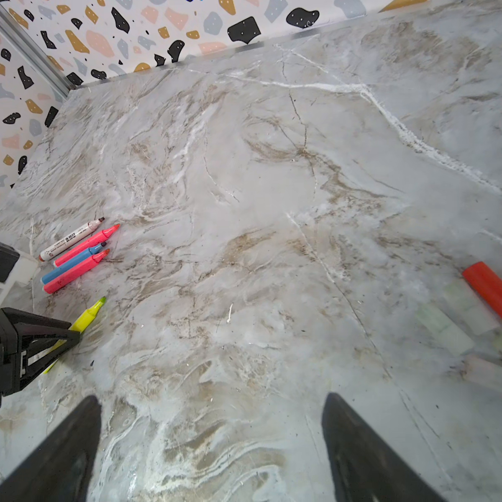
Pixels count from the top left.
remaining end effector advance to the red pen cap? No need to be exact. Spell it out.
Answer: Ten centimetres
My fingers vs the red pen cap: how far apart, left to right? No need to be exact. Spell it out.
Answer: Right twenty centimetres
